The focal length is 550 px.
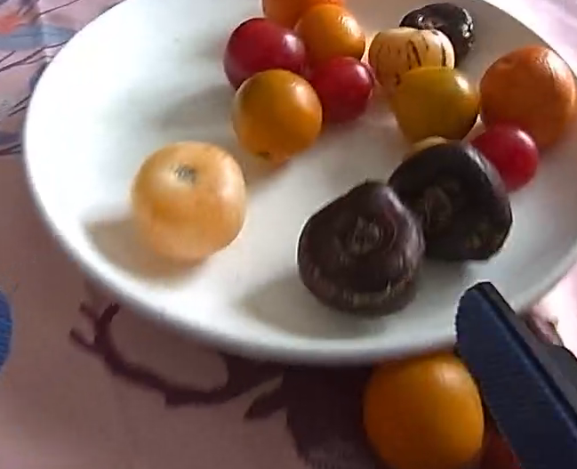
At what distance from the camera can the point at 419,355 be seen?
0.151 meters

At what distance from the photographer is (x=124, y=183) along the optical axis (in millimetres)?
219

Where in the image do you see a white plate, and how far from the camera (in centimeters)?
(98, 121), 23.3 centimeters

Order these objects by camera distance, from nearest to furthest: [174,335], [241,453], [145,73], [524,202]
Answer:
[241,453], [174,335], [524,202], [145,73]

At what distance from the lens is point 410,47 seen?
23.2cm

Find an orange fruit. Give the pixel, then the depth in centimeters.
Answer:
[422,415], 14.2 centimeters

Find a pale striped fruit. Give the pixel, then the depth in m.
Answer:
(409, 52), 0.231 m

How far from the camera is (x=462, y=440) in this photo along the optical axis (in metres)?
0.142

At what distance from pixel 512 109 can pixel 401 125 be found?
0.049 m

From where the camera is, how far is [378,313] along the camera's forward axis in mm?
169

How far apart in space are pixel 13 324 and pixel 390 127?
0.183 m

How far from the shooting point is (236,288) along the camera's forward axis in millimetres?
190

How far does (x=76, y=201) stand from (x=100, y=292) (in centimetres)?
3.5

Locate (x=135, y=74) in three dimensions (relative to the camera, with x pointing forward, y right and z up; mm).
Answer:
(259, -77, 79)

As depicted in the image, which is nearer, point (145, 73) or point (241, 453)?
point (241, 453)

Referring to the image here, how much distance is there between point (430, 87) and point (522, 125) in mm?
44

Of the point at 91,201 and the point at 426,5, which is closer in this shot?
the point at 91,201

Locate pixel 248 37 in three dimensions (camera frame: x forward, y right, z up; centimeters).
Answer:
(23.5, -1.7, 8.8)

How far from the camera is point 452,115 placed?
0.697ft

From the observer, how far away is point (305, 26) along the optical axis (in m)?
0.254
